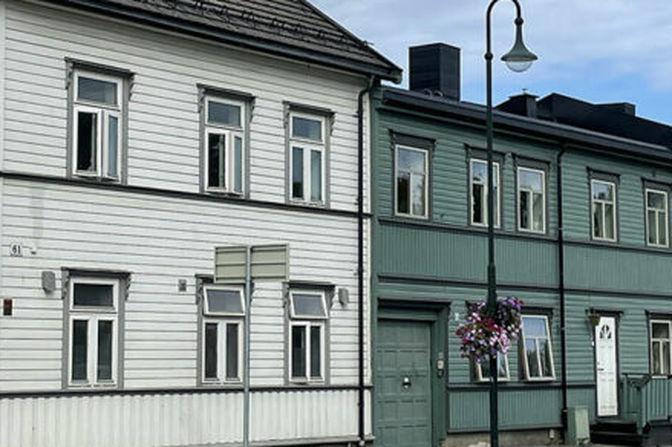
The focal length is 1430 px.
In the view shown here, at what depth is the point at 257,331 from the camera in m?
24.3

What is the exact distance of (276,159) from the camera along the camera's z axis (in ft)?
82.3

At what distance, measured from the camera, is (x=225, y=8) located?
24635mm

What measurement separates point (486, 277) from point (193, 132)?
8.98m

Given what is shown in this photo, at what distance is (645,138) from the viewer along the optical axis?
37.0 meters

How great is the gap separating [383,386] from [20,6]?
1068cm

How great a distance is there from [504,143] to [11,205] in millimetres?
13666

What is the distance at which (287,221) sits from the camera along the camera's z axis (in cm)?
2514

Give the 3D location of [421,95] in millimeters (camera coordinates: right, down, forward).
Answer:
(1693, -2539, 28527)

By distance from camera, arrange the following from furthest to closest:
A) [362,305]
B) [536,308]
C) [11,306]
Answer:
[536,308]
[362,305]
[11,306]

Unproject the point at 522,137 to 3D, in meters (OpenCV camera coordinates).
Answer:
(4.04, -1.89, 31.47)

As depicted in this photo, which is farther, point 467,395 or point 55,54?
point 467,395

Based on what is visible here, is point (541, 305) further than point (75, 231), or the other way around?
point (541, 305)

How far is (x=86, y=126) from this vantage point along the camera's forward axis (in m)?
21.8

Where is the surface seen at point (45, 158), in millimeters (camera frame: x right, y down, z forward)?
(-4303, -960, 20876)

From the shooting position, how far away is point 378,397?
88.9 feet

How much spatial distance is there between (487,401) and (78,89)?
39.7ft

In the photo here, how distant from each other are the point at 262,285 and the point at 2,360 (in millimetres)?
5783

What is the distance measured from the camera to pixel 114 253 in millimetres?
21890

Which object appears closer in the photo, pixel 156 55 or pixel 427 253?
pixel 156 55

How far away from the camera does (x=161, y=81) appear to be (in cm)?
2303

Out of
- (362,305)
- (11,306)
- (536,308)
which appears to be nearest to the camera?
(11,306)

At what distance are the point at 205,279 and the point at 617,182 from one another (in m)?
14.2
